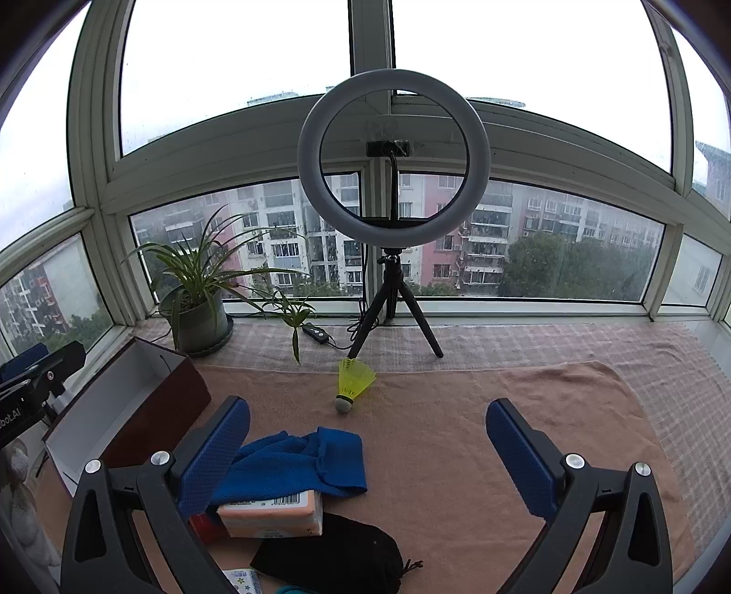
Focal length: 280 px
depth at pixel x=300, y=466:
28.7 cm
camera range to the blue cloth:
29.2 cm
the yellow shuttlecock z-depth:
42.8 cm
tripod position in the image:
x=392, y=160
